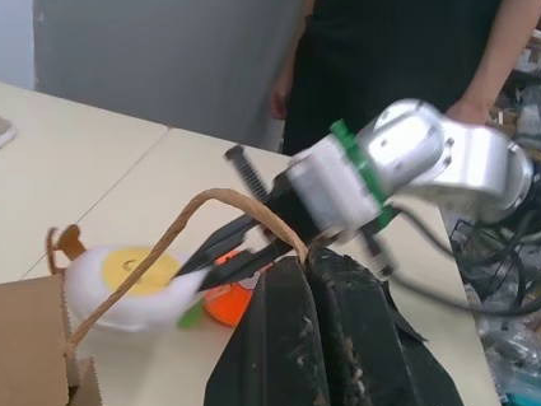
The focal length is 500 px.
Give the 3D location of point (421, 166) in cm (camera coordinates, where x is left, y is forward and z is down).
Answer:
(-8.9, 29.8, -2.2)

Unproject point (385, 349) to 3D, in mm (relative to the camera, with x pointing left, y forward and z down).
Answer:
(-15, 63, 19)

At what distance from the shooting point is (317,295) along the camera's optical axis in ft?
0.255

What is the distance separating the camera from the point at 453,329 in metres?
0.430

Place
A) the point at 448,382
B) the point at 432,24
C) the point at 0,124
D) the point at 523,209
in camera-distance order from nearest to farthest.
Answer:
1. the point at 448,382
2. the point at 523,209
3. the point at 0,124
4. the point at 432,24

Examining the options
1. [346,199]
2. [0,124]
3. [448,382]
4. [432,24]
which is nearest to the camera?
[448,382]

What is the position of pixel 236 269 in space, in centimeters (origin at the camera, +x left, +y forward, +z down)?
(2.0, 28.4, 3.8)

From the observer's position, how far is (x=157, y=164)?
0.579 metres

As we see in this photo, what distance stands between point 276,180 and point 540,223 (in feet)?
0.647

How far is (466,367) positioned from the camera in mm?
400

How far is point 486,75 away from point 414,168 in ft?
2.369

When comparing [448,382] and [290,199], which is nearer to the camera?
[448,382]

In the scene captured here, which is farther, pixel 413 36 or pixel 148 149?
pixel 413 36

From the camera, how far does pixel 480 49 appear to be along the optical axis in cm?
91.5

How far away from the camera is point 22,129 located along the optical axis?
584 mm

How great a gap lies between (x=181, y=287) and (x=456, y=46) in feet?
2.614

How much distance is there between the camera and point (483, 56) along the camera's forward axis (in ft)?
3.014

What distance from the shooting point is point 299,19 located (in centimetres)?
100.9

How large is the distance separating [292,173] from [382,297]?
0.671 feet

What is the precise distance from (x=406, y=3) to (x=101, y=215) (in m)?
0.678

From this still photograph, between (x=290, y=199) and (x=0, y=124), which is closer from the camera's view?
(x=290, y=199)

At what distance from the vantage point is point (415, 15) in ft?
2.917

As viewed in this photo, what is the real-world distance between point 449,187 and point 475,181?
0.054ft
